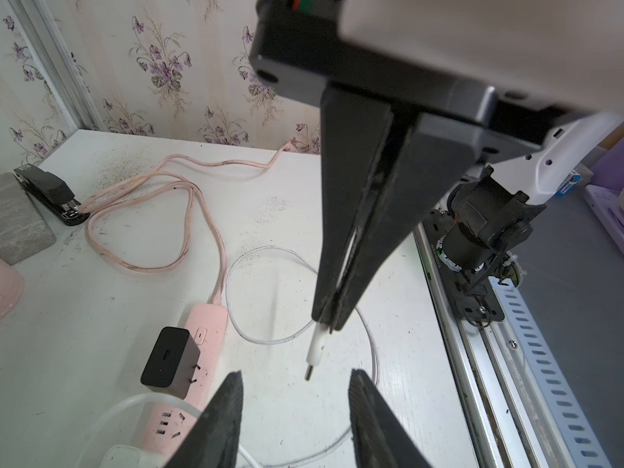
From where this photo was taken, how far away is the black charger at pixel (171, 360) in millimeters? Answer in a sentence.
Answer: From the lens, the black charger at pixel (171, 360) is about 230 mm away.
From where this photo was taken, how far away is the grey block at pixel (6, 218) in millimeters? Answer in a sentence.
Answer: From the lens, the grey block at pixel (6, 218) is about 347 mm away.
From where this photo was taken, how far away is the pink power strip at pixel (208, 335) in millimeters? Answer in a sentence.
Answer: From the lens, the pink power strip at pixel (208, 335) is about 296 mm away.
From where this photo was taken, how far away is the black stapler at pixel (50, 195) in millimeters? Answer in a sentence.
Answer: From the lens, the black stapler at pixel (50, 195) is about 360 mm away.
From where this photo was taken, how far away is the spot at pixel (483, 114) in millimeters? Answer in a sentence.
Answer: From the lens, the spot at pixel (483, 114) is about 73 mm away.
From where this photo was taken, how far away is the spot at pixel (119, 103) in millimeters? Answer in a sentence.
Answer: From the lens, the spot at pixel (119, 103) is about 585 mm away.
What is the depth value of the spot at pixel (172, 319) in millimeters? Answer in a sentence.
Answer: The spot at pixel (172, 319) has a depth from the camera of 328 mm.
